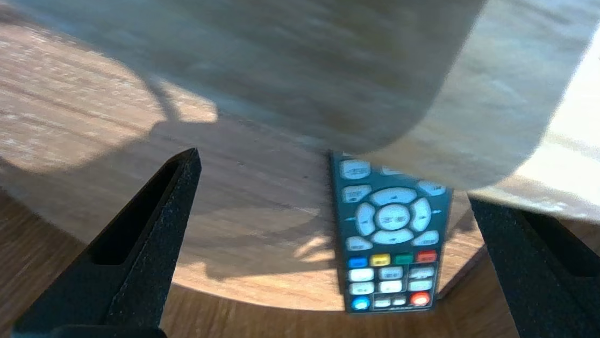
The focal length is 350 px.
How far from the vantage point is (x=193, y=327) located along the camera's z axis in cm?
18.5

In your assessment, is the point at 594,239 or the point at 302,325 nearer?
the point at 594,239

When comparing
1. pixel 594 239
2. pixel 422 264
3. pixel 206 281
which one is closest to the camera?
pixel 594 239

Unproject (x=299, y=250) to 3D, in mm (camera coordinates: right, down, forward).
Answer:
(0, 43, 183)

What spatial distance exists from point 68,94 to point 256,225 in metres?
0.098

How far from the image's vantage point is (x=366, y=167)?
0.132m

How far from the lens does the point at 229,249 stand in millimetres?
184

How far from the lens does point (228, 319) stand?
0.641 feet

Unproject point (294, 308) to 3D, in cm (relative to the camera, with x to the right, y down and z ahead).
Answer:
(-0.3, 8.4, 20.7)

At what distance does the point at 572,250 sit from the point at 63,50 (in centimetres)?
17.7

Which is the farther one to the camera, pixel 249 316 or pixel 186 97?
pixel 249 316

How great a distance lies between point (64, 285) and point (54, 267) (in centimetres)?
12.2

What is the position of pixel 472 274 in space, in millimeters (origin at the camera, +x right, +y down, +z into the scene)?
(92, 56, 182)

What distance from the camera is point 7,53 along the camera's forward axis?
5.36 inches

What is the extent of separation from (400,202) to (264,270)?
90 mm

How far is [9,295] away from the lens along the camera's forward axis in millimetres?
150

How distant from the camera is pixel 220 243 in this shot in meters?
0.182

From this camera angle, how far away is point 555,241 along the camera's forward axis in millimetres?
86

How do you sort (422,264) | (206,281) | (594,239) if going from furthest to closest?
(206,281) → (422,264) → (594,239)

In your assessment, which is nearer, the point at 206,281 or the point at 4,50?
the point at 4,50

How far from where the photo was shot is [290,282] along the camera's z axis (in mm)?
196

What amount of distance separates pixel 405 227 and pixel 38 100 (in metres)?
0.162

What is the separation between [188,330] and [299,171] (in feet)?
0.348
